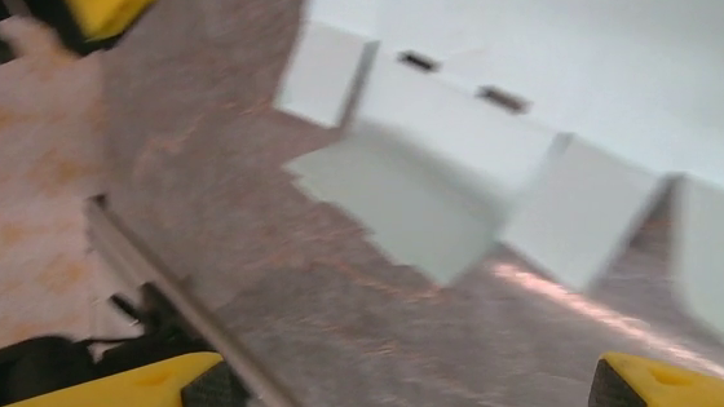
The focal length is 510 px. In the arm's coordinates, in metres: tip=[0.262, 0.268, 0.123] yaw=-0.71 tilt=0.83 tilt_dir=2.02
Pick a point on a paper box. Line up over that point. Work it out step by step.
Paper box: pixel (506, 74)
Where the gripper would land: (638, 255)
Error right in the picture ≈ -0.053 m
Error up in the picture ≈ 0.063 m
Picture right, in the arm's axes = (cos(yaw), sin(yaw)) = (cos(-0.71), sin(-0.71)) = (0.758, -0.652)
Picture up, in the arm's axes = (-sin(yaw), cos(yaw)) = (0.652, 0.758)
Move = error right × picture right + error up × picture up = -0.053 × (0.758, -0.652) + 0.063 × (0.652, 0.758) = (0.001, 0.082) m
Target = tip + move = (0.262, 0.268) + (0.001, 0.082) = (0.263, 0.350) m
Distance to move = √(0.001² + 0.082²) = 0.082 m
Already lined up (within 0.02 m)? 0.082 ≥ 0.02, so no
